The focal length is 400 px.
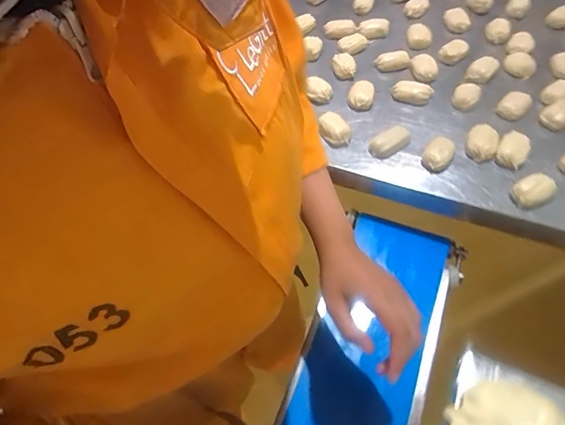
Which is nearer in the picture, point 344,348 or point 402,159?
point 344,348

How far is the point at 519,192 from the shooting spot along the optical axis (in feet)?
1.915

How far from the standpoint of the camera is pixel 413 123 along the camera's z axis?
0.721 metres

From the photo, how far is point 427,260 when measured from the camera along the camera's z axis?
2.038 feet

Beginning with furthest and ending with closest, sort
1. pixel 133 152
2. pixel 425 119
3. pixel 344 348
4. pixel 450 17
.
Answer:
pixel 450 17, pixel 425 119, pixel 344 348, pixel 133 152

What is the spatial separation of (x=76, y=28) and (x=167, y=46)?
0.156 ft

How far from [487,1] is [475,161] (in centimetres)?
50.8

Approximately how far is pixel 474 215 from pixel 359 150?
0.688 feet

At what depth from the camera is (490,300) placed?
36.83 inches

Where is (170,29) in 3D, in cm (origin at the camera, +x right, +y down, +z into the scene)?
(-5.8, -9.4, 20.5)

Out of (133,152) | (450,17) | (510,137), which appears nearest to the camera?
(133,152)

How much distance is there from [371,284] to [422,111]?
0.444 m

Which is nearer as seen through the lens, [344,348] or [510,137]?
[344,348]

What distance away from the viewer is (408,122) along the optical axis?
0.724 metres

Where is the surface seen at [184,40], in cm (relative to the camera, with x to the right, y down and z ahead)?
(-5.2, -9.0, 20.9)

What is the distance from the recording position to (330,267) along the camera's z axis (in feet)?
1.500

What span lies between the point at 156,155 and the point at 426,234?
0.512 metres

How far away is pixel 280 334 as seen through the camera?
2.351ft

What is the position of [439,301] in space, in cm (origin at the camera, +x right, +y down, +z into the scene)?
(24.4, 13.7, 61.5)

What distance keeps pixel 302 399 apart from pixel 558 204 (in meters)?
0.454

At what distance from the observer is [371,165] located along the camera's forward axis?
0.655 metres

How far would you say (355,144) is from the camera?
68.2 centimetres

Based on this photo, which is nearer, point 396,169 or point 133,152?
point 133,152
